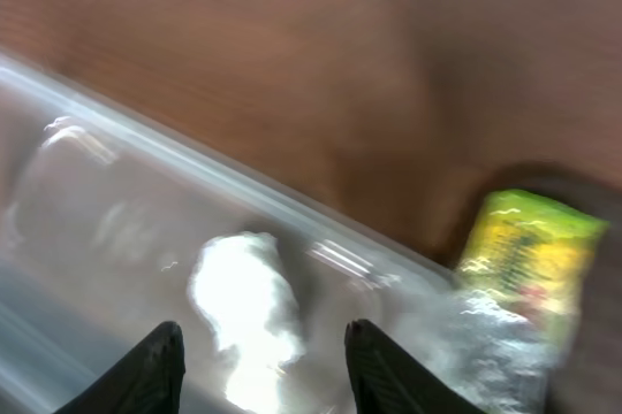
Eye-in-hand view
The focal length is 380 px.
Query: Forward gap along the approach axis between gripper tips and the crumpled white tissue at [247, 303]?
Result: About 10 cm
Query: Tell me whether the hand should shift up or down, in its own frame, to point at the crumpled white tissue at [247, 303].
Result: Down
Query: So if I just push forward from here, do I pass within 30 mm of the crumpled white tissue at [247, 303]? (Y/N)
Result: N
